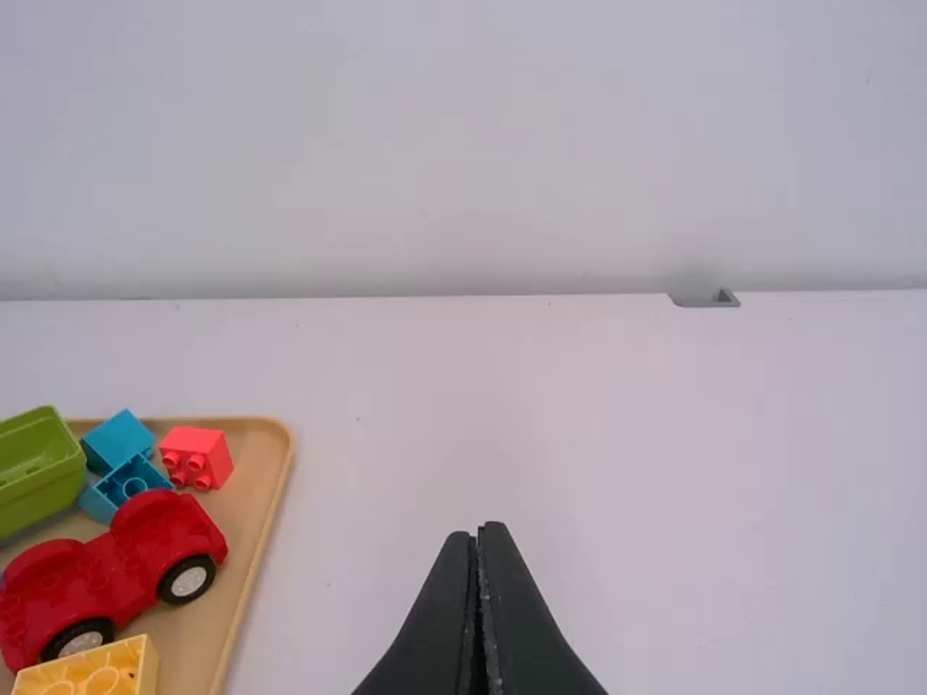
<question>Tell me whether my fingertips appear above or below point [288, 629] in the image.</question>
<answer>above</answer>
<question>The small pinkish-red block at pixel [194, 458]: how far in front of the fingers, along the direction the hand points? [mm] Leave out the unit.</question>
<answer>199</answer>
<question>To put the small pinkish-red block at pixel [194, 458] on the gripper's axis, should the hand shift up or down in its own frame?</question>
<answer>down</answer>
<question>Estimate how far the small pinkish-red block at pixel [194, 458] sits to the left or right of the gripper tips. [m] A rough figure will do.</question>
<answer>0.17 left</answer>
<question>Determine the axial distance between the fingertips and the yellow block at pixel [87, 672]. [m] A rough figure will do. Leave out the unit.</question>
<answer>0.08</answer>
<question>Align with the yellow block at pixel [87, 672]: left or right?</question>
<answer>left</answer>
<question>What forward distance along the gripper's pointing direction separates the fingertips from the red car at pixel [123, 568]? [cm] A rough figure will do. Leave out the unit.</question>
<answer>13</answer>
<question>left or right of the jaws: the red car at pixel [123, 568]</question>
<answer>left</answer>
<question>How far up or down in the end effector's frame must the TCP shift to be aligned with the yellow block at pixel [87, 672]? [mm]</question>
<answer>151 down</answer>
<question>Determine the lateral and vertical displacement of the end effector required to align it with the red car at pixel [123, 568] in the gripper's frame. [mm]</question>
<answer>170 left, then 140 down</answer>
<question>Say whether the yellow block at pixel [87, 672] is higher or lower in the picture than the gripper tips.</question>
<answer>lower</answer>
